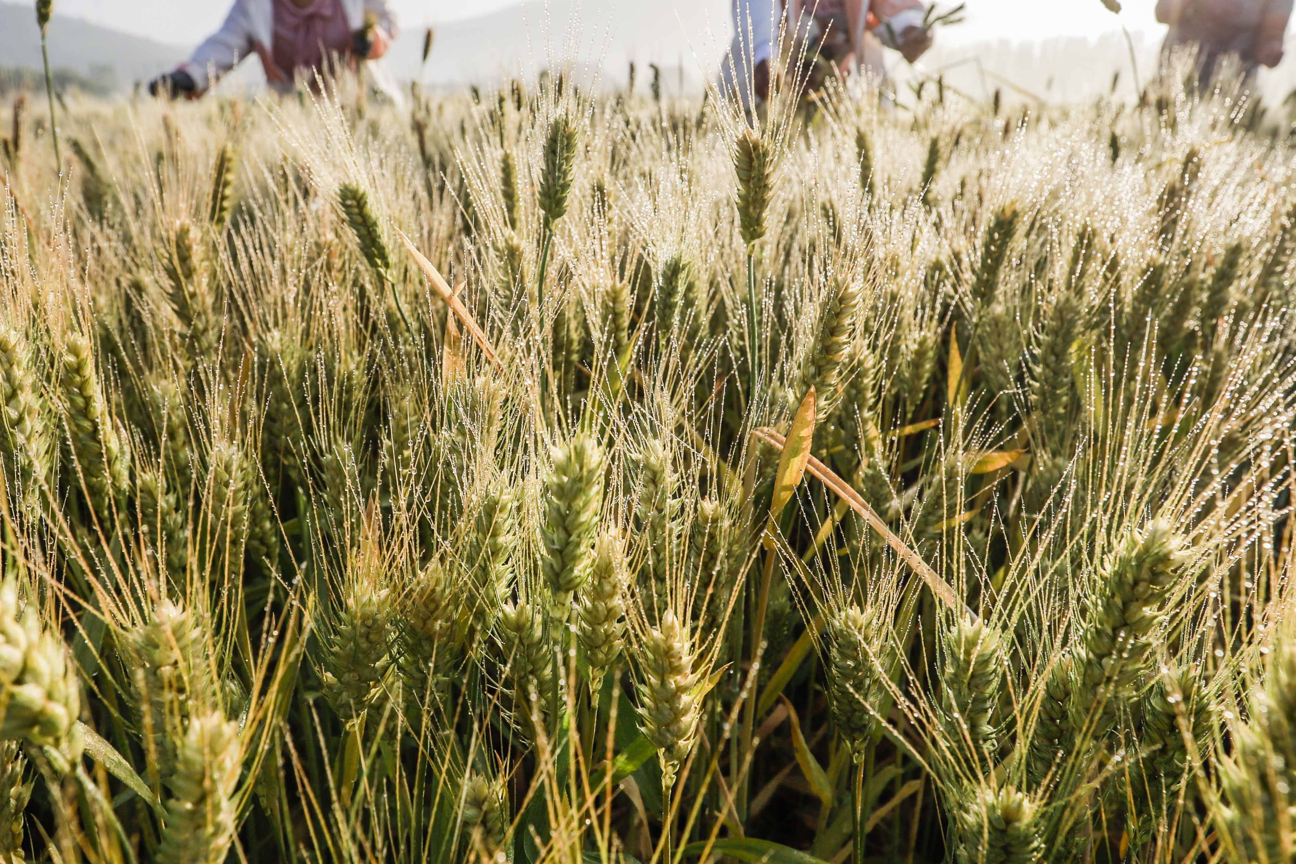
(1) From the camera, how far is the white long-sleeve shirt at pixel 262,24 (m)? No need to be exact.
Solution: 2.8
